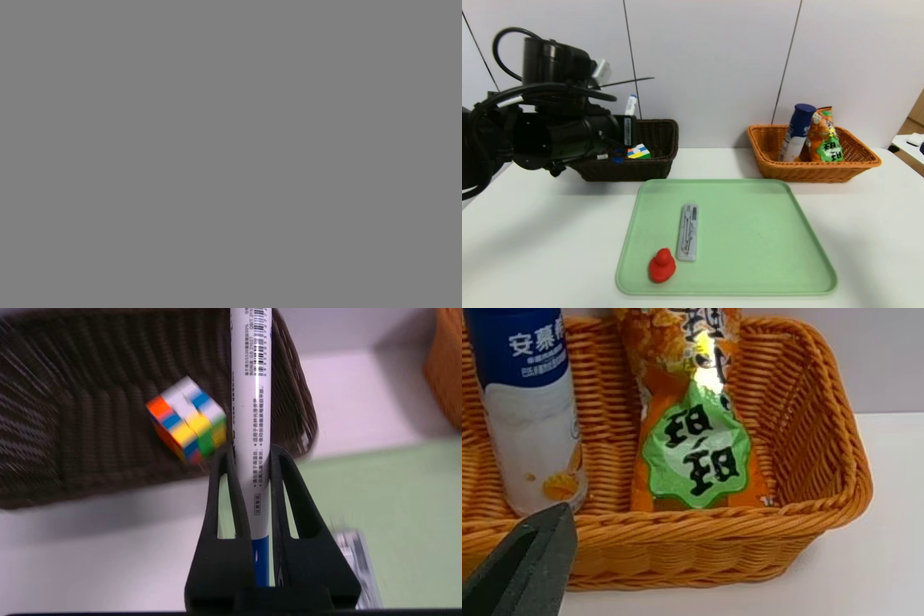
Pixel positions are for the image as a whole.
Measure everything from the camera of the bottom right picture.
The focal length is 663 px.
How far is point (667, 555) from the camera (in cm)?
35.8
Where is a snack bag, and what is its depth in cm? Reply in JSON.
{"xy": [693, 375], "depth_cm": 36.6}
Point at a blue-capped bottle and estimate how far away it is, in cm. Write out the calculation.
Location: (518, 365)
Opposite edges: (476, 367), (565, 345)
Span in pixels = √((565 - 476)² + (367 - 345)²) = 92 px
Real span ≈ 4.5 cm
Distance from the camera = focal length × real span / span in pixels = 663 × 4.5 / 92 = 32.4 cm
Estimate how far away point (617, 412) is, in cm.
46.2
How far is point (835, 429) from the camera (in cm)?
37.7
